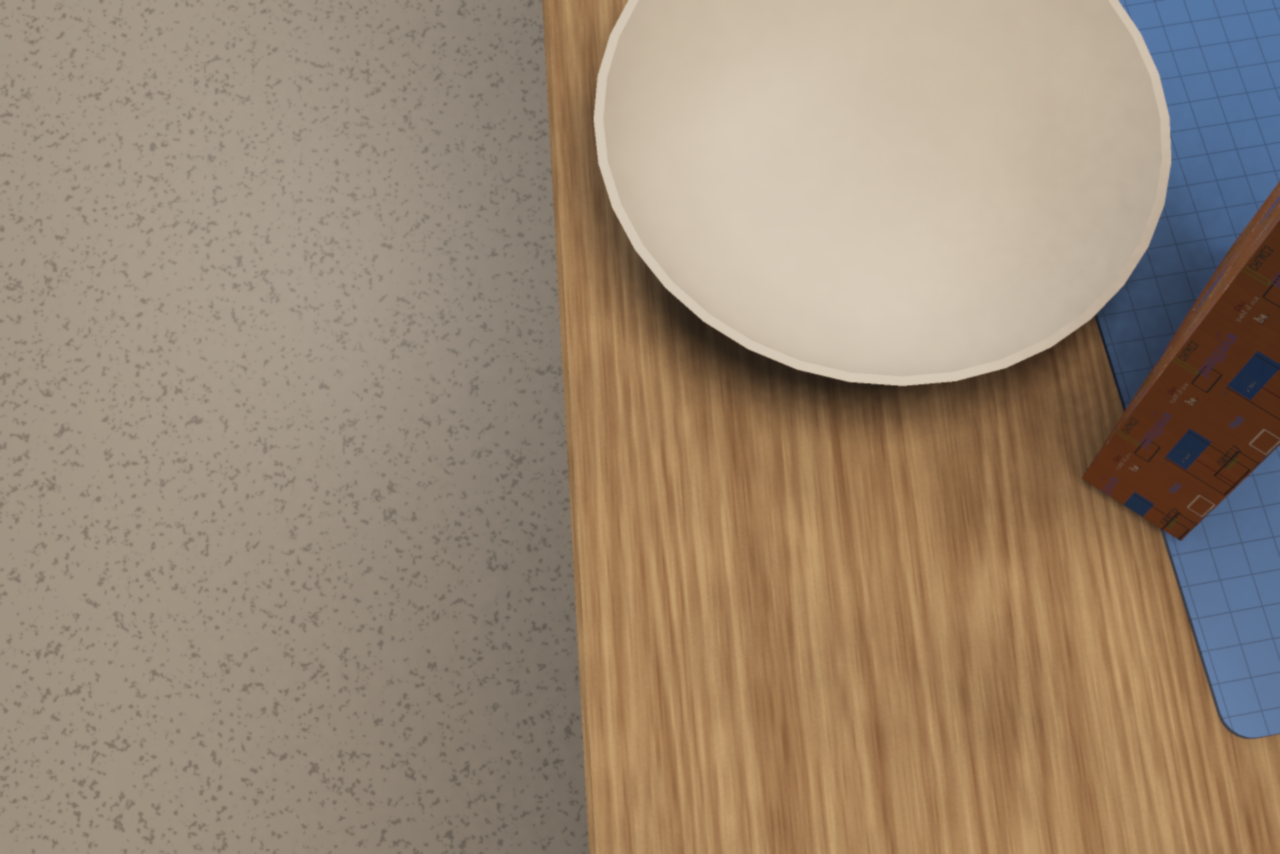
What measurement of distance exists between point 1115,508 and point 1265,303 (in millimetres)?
149

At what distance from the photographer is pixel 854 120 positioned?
2.006 ft

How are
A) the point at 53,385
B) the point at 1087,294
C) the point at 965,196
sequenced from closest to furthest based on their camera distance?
the point at 1087,294 < the point at 965,196 < the point at 53,385

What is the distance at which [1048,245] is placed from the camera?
23.08 inches

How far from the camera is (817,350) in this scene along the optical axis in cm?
56.0

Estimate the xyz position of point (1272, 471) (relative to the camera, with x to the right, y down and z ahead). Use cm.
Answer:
(20.5, 1.4, 57.2)

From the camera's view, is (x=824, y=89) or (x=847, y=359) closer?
(x=847, y=359)

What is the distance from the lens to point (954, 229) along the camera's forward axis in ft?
1.958

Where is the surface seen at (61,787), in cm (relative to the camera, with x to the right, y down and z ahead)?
(-38.5, 24.0, 117.4)

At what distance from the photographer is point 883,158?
1.989 feet

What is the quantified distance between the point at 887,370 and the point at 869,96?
11.7cm

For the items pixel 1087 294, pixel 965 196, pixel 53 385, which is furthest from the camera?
pixel 53 385

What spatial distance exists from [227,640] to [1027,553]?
77.3 centimetres

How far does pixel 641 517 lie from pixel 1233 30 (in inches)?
11.05

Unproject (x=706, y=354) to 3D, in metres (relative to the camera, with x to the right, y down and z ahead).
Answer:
(0.022, -0.024, 0.586)

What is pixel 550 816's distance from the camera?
1.174 metres

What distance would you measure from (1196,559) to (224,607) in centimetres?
81.0

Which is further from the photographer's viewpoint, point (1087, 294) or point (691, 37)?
point (691, 37)

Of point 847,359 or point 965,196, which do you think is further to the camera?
point 965,196

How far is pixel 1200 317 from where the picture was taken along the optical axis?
47.7 cm

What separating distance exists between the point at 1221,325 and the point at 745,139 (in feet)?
0.676

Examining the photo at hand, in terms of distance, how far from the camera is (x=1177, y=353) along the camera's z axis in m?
0.474

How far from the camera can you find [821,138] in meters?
0.608
